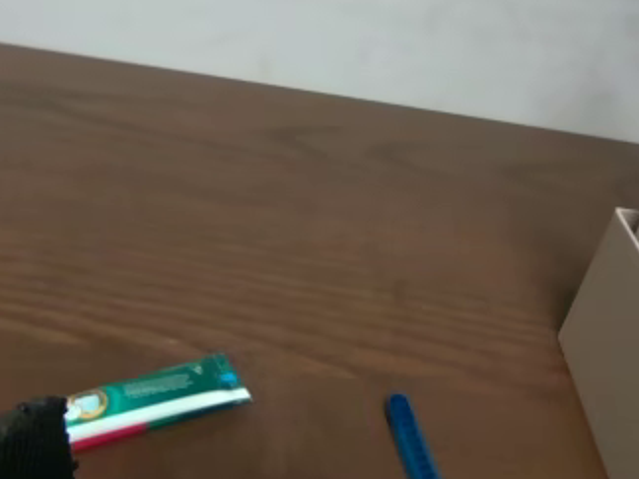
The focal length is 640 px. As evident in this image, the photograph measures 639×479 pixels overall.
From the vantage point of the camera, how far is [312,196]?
17.92 inches

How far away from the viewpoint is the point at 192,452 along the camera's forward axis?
0.917 ft

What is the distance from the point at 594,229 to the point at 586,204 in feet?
0.120

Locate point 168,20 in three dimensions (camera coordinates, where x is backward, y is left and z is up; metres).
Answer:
(-0.569, 0.134, 0.195)

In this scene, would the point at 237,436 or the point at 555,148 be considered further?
the point at 555,148

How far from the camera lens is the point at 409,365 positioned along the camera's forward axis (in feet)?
1.103

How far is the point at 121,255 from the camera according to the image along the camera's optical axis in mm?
377

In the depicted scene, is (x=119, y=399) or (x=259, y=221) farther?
(x=259, y=221)

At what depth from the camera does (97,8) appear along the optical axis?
56.7cm

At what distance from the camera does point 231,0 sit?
1.824 feet

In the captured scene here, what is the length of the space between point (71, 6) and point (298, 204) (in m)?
0.299

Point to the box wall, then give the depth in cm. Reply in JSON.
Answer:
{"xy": [626, 357], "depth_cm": 28.5}

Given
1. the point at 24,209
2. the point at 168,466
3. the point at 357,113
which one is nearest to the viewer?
the point at 168,466

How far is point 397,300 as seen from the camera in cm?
37.6

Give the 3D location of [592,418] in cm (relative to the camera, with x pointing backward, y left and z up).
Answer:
(-31.4, -13.6, -8.9)

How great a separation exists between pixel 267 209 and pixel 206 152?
0.274 feet

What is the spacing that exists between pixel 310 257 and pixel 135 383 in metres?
0.142

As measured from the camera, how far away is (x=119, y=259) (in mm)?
374
